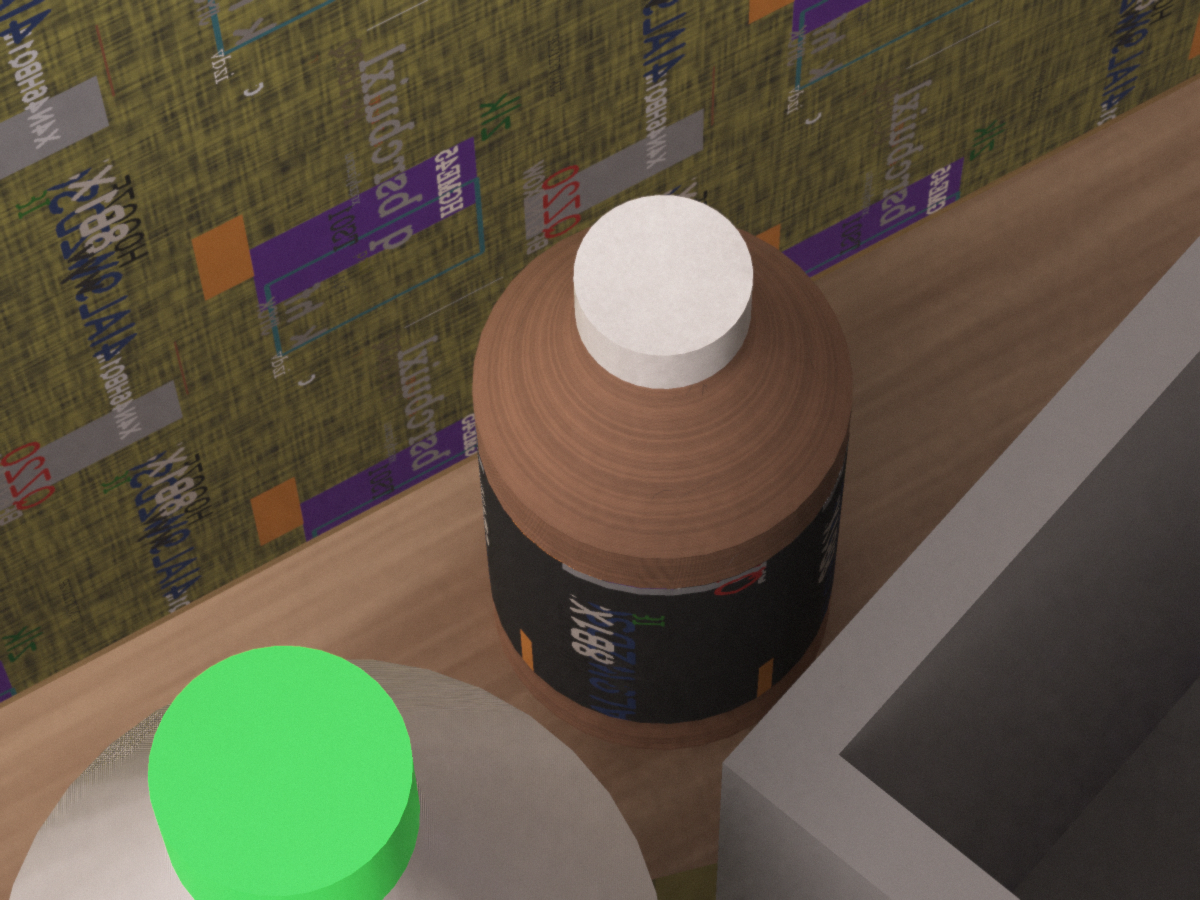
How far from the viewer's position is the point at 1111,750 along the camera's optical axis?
0.756m

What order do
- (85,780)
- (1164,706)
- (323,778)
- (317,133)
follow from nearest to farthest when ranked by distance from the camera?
(323,778), (85,780), (1164,706), (317,133)

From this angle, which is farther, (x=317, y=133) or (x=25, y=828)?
(x=317, y=133)

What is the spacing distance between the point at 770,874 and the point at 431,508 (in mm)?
244

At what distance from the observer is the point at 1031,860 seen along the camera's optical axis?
76.3 centimetres

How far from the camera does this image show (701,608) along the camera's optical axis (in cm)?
72.1

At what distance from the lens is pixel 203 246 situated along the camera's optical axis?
3.399 feet

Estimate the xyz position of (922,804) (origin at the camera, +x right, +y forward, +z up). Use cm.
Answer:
(5.0, 63.0, -5.5)

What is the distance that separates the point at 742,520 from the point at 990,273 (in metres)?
0.151

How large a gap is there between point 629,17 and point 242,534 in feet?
0.756

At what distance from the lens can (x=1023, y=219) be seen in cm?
83.4

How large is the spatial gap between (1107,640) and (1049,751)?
0.109 ft

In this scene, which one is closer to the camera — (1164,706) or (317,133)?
(1164,706)

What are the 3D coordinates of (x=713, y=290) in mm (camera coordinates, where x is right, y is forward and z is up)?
(19, 672, 27)

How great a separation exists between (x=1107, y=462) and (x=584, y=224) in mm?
580

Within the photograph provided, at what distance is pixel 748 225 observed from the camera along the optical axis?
120.6 centimetres

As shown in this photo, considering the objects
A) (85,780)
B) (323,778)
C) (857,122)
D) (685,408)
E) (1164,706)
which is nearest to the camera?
(323,778)

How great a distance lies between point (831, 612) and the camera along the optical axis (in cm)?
79.8

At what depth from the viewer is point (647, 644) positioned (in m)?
0.735

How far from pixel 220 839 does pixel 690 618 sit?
279mm

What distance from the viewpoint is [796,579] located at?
2.408 ft

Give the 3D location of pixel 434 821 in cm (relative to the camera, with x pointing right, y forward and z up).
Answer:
(-2.0, 48.1, -4.4)
